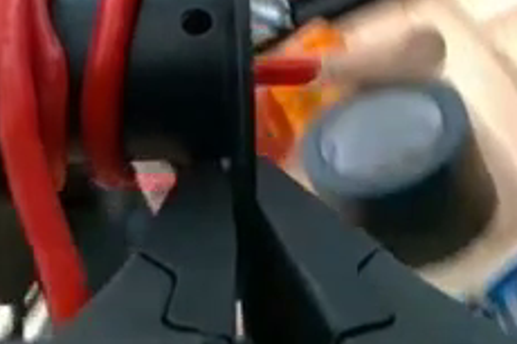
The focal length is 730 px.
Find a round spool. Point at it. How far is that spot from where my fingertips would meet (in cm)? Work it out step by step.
Where the fingertips would meet: pixel (227, 193), depth ≈ 10.9 cm
Round spool: pixel (396, 172), depth ≈ 42.0 cm
Ahead = object depth − fingertip depth = 42.0 − 10.9 = 31.1 cm
Right of the fingertips ≈ 12.8 cm
Down from the fingertips ≈ 4.1 cm
Distance = √(ahead² + right² + down²) = √(31.1² + 12.8² + 4.1²) = 33.9 cm
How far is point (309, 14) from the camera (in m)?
0.725
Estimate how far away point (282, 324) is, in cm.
7.6
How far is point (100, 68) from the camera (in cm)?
10.7
